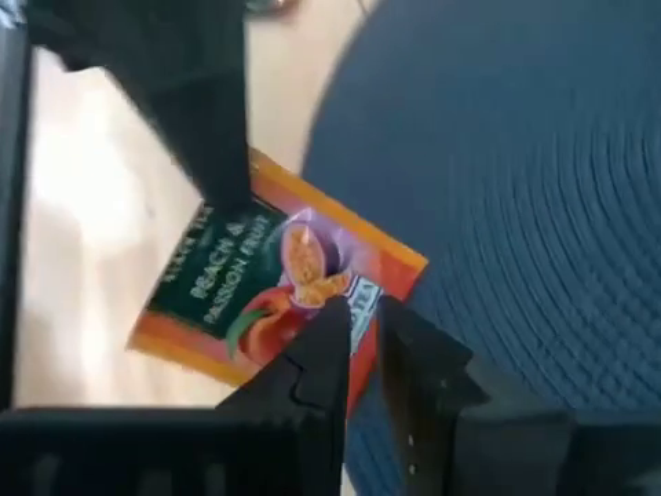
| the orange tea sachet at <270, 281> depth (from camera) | 135 millimeters. |
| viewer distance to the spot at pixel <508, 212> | 158 millimeters. |
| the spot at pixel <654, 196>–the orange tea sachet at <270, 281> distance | 125 millimeters. |
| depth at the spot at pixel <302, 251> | 138 millimeters. |
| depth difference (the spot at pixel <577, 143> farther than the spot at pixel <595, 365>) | 27 millimeters. |
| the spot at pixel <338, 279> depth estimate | 142 millimeters. |
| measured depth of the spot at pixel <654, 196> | 143 millimeters. |
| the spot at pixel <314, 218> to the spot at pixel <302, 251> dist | 11 millimeters. |
